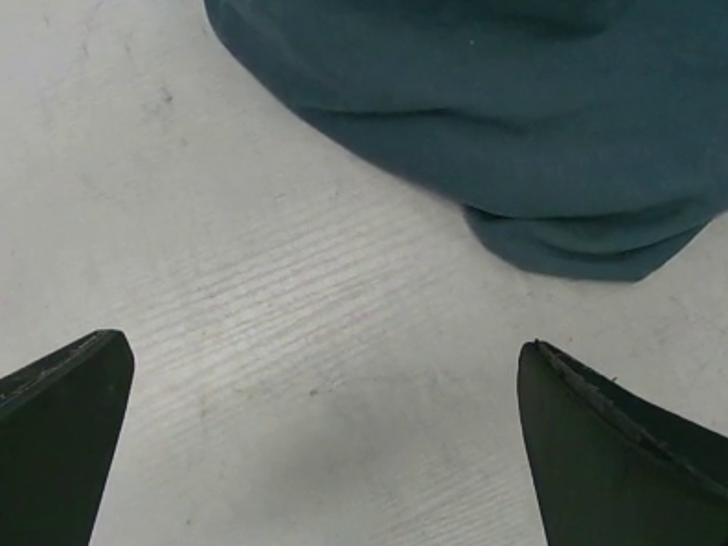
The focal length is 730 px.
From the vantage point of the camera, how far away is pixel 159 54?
322 mm

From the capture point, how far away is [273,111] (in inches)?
12.65

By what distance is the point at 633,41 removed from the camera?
0.314 metres

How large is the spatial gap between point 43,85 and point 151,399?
0.149 m

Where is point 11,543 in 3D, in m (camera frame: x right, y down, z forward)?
(-0.049, 0.038, 0.099)

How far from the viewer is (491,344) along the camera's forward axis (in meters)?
0.314

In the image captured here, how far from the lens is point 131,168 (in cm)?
31.6

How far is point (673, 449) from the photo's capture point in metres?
0.089

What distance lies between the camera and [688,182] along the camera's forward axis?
1.015 ft

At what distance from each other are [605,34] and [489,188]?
8.9cm

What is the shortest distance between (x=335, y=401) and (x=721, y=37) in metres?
0.224

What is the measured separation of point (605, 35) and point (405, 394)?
7.04 inches

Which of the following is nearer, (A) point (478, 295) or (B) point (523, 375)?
(B) point (523, 375)

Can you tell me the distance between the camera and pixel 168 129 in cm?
31.9

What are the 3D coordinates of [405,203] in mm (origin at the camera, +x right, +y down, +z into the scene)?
(18, -31, 319)

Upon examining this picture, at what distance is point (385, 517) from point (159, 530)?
0.095 m

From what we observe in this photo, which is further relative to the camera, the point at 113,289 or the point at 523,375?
the point at 113,289

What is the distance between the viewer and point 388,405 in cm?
30.9

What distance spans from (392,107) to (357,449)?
145 mm

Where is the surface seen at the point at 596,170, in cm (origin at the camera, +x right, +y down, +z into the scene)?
(9.9, -4.4, 31.2)
